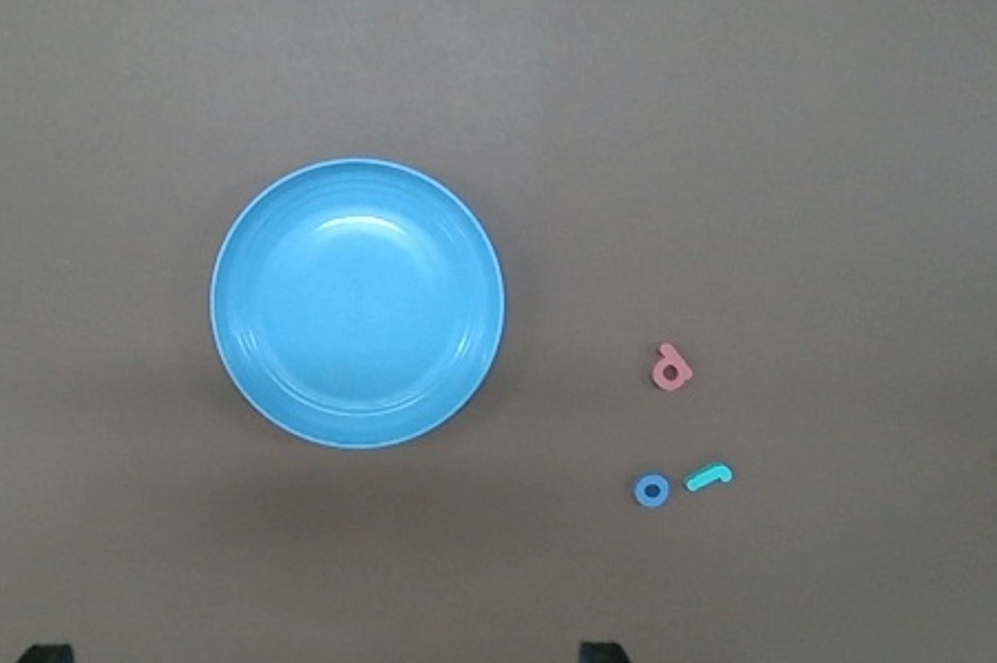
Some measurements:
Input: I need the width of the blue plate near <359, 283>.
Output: roughly 19.7 cm
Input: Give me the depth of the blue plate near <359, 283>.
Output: roughly 59.7 cm
